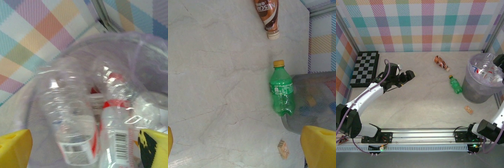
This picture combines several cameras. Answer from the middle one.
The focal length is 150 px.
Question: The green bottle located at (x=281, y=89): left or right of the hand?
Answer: right

